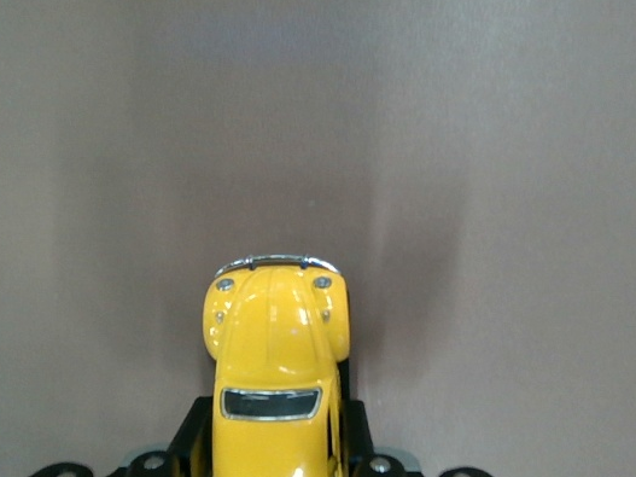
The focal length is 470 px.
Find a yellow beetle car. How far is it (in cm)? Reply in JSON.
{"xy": [276, 326], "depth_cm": 13.4}
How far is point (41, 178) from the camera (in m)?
0.165
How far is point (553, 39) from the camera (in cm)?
15.0
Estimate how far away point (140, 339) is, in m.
0.167
